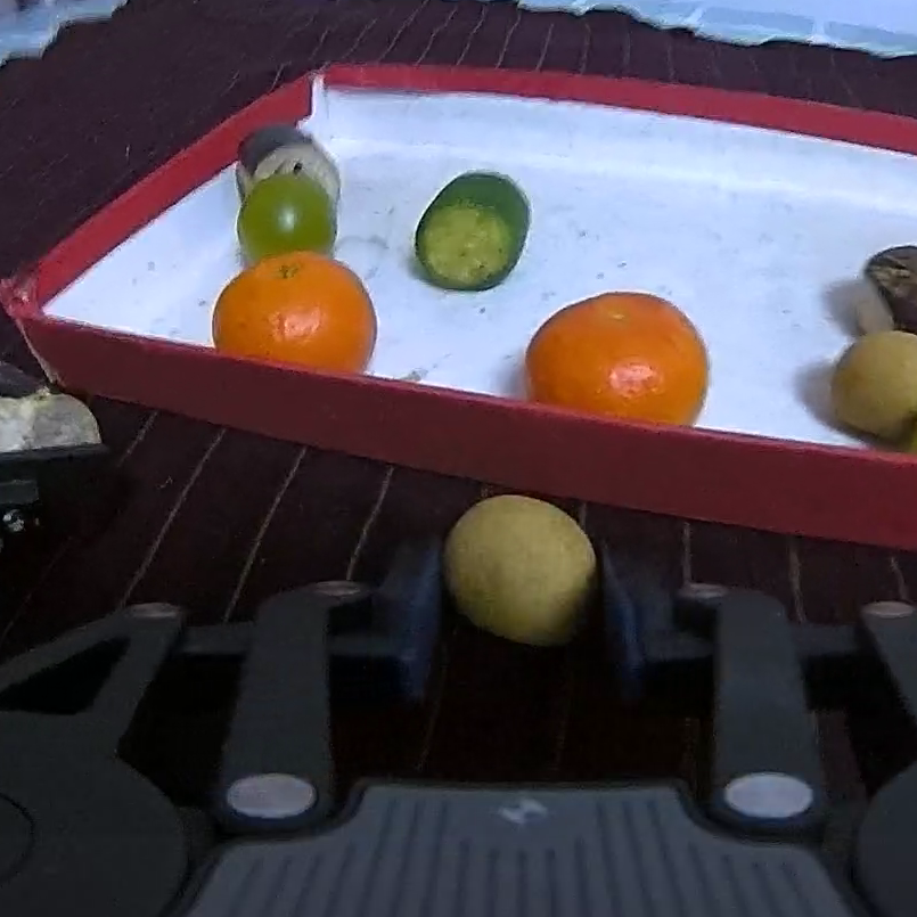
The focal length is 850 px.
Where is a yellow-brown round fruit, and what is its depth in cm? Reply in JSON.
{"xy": [522, 566], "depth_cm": 12.9}
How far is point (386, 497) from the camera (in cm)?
19.6
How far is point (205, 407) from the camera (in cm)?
20.8
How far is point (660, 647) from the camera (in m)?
0.10
